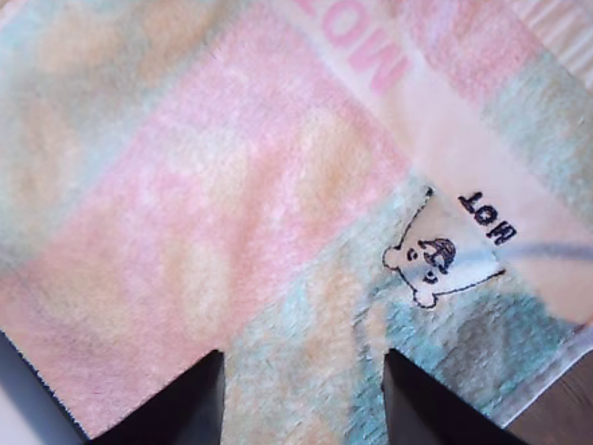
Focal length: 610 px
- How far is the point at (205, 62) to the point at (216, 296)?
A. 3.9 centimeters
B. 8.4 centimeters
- B. 8.4 centimeters
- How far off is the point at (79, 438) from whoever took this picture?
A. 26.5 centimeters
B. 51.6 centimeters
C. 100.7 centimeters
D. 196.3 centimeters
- A. 26.5 centimeters
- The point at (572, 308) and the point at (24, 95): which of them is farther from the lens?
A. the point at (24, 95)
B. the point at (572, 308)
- A. the point at (24, 95)
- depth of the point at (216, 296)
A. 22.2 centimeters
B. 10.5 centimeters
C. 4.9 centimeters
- A. 22.2 centimeters
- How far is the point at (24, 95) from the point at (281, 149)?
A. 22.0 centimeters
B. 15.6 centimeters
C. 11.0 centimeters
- C. 11.0 centimeters
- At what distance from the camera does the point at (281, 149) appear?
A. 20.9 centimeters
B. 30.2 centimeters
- A. 20.9 centimeters
